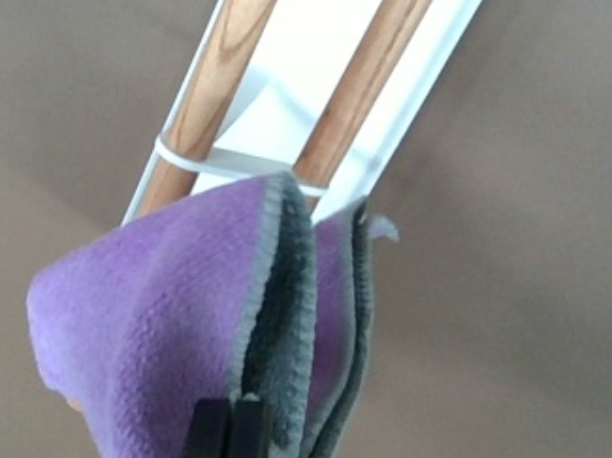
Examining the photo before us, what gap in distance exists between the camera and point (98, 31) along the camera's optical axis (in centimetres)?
36.1

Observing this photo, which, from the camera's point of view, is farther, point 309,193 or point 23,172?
point 23,172

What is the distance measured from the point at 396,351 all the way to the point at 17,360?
0.771 ft

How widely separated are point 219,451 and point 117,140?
27.1 centimetres

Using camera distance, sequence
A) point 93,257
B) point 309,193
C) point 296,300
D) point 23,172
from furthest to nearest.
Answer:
1. point 23,172
2. point 309,193
3. point 93,257
4. point 296,300

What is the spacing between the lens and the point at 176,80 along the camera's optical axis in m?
0.36

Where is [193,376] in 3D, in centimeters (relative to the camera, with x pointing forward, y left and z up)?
(16.2, 2.5, -3.2)

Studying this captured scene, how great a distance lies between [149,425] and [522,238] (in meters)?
0.25

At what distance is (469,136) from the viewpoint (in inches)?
13.67

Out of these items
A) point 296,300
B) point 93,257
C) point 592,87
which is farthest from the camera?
point 592,87

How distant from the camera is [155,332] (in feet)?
0.54

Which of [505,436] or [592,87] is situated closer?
[592,87]

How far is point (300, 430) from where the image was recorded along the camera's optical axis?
0.17m

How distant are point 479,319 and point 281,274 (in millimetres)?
228

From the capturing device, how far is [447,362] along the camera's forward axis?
1.298 feet

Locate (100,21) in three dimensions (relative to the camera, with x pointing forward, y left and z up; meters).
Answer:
(0.359, 0.103, 0.104)

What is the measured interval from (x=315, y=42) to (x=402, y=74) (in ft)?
0.14

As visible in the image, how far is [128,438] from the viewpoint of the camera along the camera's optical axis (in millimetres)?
161

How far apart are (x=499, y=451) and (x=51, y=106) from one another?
30.7cm

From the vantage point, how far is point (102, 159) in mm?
388

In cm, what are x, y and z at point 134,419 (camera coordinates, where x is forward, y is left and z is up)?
(16.0, 3.8, -4.1)

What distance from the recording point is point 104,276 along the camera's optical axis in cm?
19.5

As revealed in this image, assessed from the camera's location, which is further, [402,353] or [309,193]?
[402,353]
